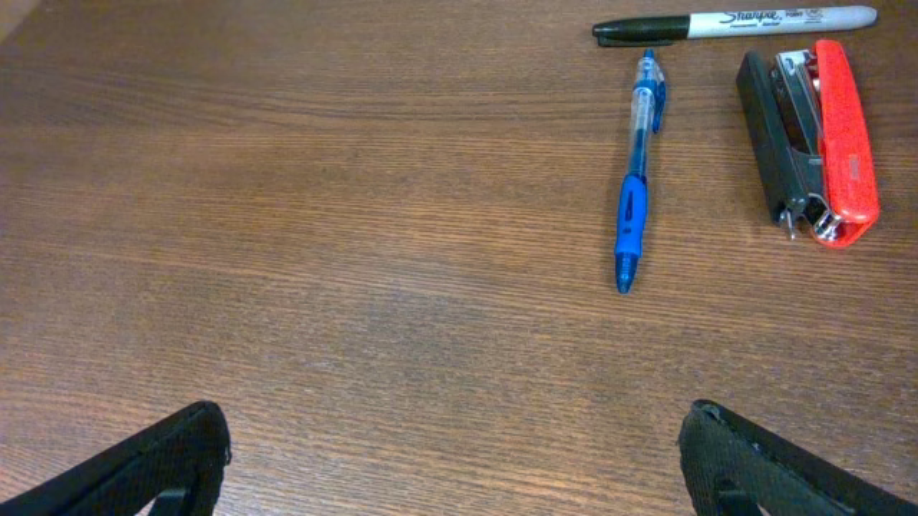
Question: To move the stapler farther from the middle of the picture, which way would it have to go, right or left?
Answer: right

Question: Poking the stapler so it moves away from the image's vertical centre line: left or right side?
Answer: left

